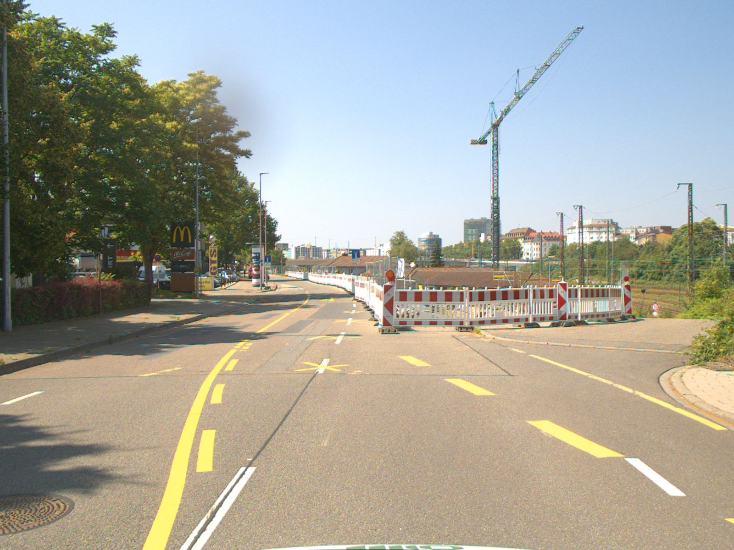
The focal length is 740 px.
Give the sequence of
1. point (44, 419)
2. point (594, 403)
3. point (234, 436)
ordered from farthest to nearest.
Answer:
1. point (594, 403)
2. point (44, 419)
3. point (234, 436)

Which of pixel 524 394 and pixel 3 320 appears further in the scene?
pixel 3 320

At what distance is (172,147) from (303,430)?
3301cm

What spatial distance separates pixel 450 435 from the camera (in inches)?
275

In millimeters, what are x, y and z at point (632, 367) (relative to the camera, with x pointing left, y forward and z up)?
(-4153, 11612, -1381)

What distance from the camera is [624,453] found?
246 inches

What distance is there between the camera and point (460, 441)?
671cm

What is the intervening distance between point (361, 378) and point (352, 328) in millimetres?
9341

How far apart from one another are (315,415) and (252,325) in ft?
48.0

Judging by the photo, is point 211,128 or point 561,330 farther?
point 211,128

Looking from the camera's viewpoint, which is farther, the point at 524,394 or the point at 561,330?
the point at 561,330

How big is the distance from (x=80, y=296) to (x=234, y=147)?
26754mm

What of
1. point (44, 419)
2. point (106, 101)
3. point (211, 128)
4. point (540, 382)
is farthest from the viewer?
point (211, 128)

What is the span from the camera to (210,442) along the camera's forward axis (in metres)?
6.58

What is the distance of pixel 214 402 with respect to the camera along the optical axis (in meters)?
8.68

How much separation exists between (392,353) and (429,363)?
1.62m

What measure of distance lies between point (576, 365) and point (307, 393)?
16.2 ft

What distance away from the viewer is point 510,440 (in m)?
6.74

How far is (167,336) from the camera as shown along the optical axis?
18.9 meters

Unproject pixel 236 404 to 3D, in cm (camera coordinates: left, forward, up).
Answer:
(150, 853, -143)

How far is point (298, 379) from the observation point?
1034 centimetres

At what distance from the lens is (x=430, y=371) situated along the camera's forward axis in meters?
11.4

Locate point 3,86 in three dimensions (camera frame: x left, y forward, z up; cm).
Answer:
(875, 1779, 432)
